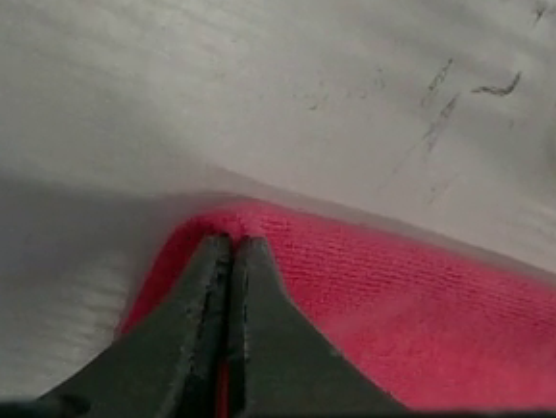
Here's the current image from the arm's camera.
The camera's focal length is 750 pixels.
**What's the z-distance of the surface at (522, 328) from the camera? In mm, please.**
210 mm

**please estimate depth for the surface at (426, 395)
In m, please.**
0.204 m

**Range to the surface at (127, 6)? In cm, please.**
14.2 cm

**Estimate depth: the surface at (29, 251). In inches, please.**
5.8 in

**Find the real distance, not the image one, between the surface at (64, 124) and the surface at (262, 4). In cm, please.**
4.8 cm

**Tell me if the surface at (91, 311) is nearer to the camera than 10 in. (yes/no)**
yes

